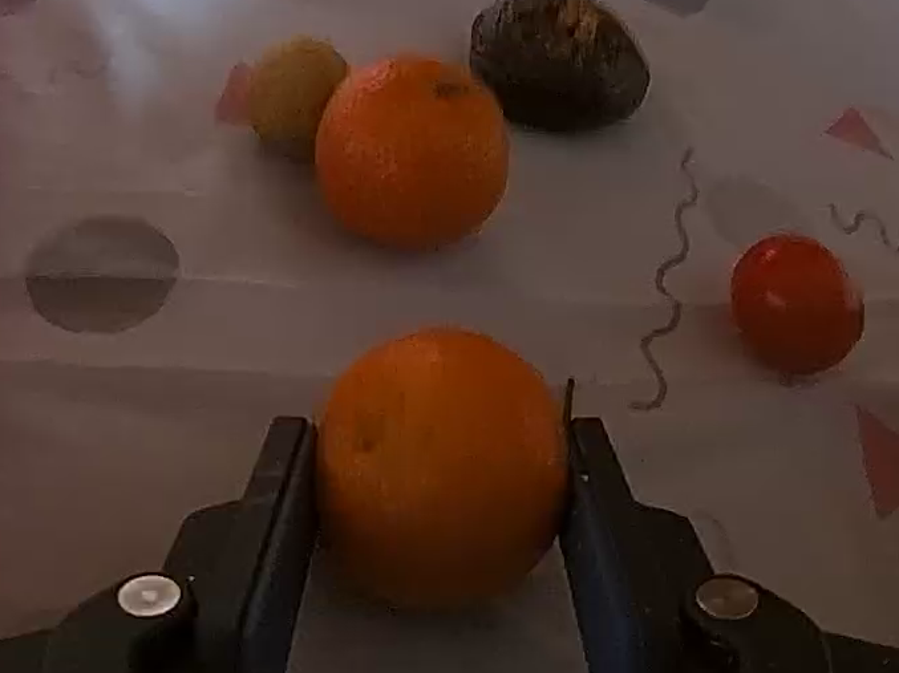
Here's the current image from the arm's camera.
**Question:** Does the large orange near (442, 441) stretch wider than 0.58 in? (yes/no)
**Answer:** Yes

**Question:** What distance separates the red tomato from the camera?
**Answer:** About 6.0 in

